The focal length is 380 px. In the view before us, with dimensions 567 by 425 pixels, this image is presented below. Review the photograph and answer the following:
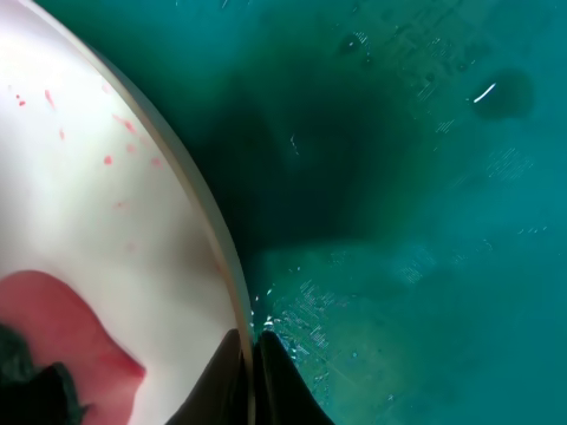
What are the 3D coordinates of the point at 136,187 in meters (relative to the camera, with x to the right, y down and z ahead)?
(-0.041, -0.007, 0.104)

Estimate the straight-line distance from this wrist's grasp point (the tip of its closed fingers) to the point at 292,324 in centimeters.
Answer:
3.4

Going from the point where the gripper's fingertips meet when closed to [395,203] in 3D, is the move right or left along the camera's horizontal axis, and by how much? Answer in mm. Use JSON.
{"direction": "right", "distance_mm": 40}

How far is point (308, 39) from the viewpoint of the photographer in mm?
104

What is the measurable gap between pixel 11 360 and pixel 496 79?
0.151 meters

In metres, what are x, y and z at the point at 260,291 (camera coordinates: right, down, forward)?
(-0.008, 0.026, 0.125)

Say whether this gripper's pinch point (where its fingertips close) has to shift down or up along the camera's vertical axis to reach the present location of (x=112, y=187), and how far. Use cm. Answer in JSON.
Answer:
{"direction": "up", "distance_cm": 4.2}

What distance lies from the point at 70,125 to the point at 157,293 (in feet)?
0.179

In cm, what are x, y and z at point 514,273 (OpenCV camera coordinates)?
(6.5, 1.7, 11.4)

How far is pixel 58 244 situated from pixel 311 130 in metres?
0.086

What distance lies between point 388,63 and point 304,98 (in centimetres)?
2.3

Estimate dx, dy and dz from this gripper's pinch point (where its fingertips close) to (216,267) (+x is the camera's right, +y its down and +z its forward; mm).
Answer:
(-10, -19, 11)

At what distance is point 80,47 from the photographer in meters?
0.100

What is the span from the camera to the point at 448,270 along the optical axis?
11.6 cm

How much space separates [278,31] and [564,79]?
7.2 cm

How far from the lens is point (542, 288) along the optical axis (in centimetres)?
11.4

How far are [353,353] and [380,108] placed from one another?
7.7cm

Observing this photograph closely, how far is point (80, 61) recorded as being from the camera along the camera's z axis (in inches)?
3.92

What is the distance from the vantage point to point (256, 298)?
4.96 inches

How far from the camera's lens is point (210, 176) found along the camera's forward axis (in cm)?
11.7

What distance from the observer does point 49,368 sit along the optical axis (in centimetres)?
10.5

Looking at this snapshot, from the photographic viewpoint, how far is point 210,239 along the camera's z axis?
0.105 meters
